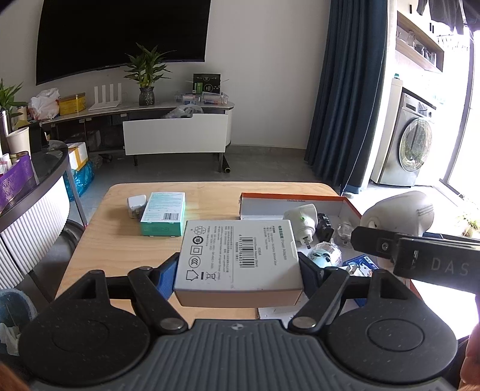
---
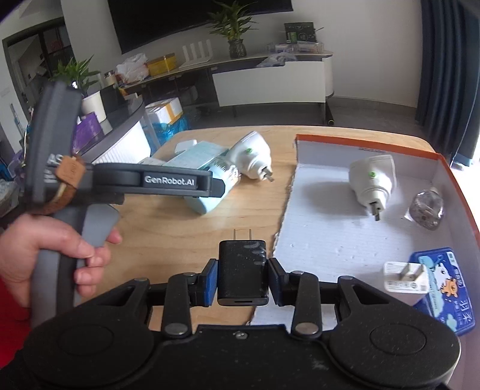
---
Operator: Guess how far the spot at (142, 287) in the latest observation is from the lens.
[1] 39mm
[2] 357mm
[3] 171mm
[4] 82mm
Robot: 4
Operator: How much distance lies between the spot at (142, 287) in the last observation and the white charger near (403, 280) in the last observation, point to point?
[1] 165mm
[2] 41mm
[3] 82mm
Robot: 1
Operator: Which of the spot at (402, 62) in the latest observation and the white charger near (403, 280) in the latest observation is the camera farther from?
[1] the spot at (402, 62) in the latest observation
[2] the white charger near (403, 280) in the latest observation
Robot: 1
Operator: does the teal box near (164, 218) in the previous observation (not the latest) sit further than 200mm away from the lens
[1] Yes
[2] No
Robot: 1
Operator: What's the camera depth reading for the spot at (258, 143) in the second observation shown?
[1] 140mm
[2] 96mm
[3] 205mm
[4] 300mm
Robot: 4
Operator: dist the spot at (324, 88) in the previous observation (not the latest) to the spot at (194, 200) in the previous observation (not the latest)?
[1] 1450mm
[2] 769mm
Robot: 1
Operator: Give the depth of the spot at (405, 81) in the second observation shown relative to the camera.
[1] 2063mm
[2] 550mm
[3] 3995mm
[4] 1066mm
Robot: 4
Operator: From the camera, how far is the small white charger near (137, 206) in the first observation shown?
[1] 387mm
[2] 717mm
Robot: 1
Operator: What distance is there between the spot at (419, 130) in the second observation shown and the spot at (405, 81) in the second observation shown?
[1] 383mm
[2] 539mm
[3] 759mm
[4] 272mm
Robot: 1
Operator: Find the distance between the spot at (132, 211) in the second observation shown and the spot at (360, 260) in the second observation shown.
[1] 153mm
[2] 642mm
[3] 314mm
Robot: 3
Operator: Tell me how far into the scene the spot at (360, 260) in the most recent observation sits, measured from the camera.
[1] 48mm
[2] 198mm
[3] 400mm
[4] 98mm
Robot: 2
